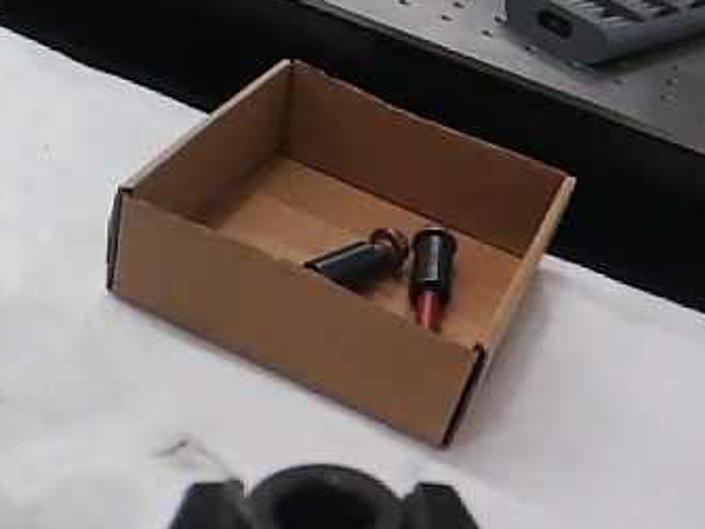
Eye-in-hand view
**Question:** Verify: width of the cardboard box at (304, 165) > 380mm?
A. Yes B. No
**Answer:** B

